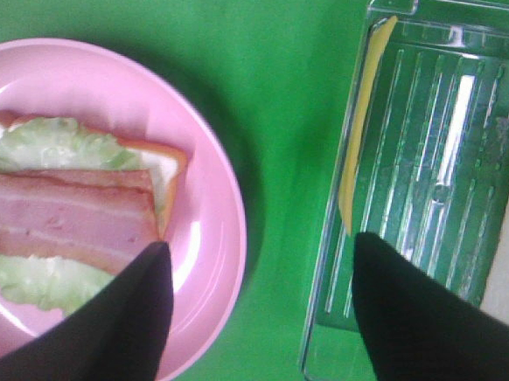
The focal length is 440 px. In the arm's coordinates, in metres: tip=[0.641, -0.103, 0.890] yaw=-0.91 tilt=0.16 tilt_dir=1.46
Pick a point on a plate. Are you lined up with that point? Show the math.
Plate: at (47, 77)
Spot straight below the gripper: (277, 146)
Error right in the picture ~ -0.136 m
Error up in the picture ~ 0.039 m
Picture right, in the arm's axes = (cos(yaw), sin(yaw)) = (cos(-0.91), sin(-0.91)) = (0.614, -0.790)
Picture up, in the arm's axes = (-sin(yaw), cos(yaw)) = (0.790, 0.614)
Move = error right * picture right + error up * picture up = -0.136 * (0.614, -0.790) + 0.039 * (0.790, 0.614) = (-0.053, 0.131) m
Goal = tip + move = (0.641, -0.103) + (-0.053, 0.131) = (0.588, 0.028) m
Length of the move = sqrt((-0.053)**2 + 0.131**2) = 0.141 m
Lined up (within 0.02 m)? 0.141 >= 0.02, so no
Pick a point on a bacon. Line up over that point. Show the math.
Bacon: at (43, 215)
Spot straight below the gripper: (277, 146)
Error right in the picture ~ -0.131 m
Error up in the picture ~ -0.036 m
Picture right, in the arm's axes = (cos(yaw), sin(yaw)) = (cos(-0.91), sin(-0.91)) = (0.614, -0.790)
Picture up, in the arm's axes = (-sin(yaw), cos(yaw)) = (0.790, 0.614)
Move = error right * picture right + error up * picture up = -0.131 * (0.614, -0.790) + (-0.036) * (0.790, 0.614) = (-0.109, 0.081) m
Goal = tip + move = (0.641, -0.103) + (-0.109, 0.081) = (0.532, -0.022) m
Length of the move = sqrt((-0.109)**2 + 0.081**2) = 0.136 m
Already lined up (within 0.02 m)? 0.136 >= 0.02, so no
